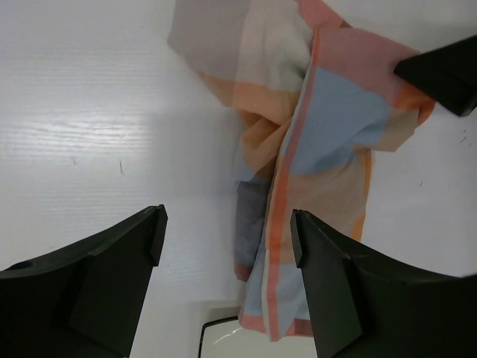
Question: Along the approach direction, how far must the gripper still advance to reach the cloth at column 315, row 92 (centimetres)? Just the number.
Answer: 14.8

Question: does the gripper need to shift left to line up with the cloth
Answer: no

